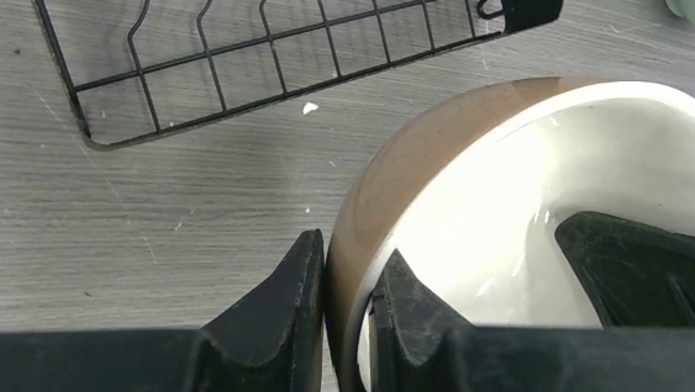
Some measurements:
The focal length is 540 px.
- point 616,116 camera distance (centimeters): 13.0
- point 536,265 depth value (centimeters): 17.8
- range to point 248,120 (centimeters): 31.4
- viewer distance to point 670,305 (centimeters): 14.9
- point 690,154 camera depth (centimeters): 13.0
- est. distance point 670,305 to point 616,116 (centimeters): 6.0
